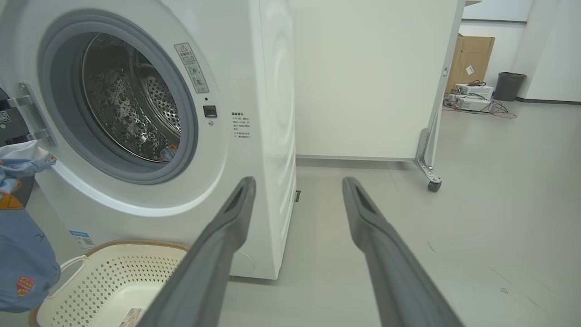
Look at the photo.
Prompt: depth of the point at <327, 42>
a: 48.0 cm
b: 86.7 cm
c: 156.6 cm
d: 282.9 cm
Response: b: 86.7 cm

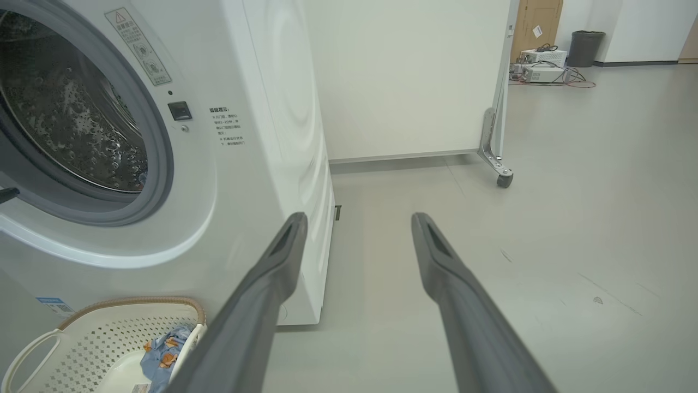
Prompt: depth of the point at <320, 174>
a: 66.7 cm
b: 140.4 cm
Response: a: 66.7 cm

